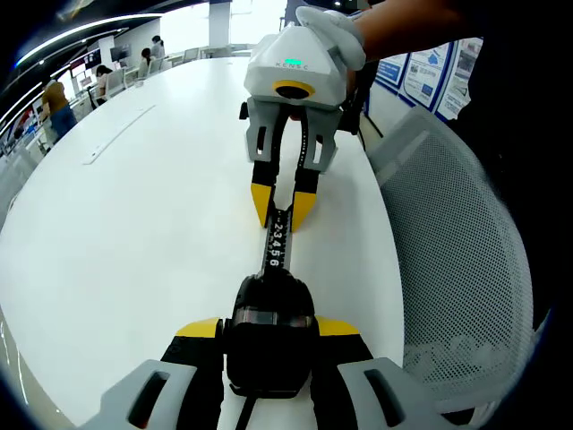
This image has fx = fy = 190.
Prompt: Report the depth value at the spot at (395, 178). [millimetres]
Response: 277 mm

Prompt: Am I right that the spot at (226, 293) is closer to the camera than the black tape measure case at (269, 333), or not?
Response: no

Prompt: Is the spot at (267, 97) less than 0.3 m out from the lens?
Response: yes

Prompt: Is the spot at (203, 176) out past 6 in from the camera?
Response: yes

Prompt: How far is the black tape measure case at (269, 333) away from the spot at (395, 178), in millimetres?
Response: 317 mm

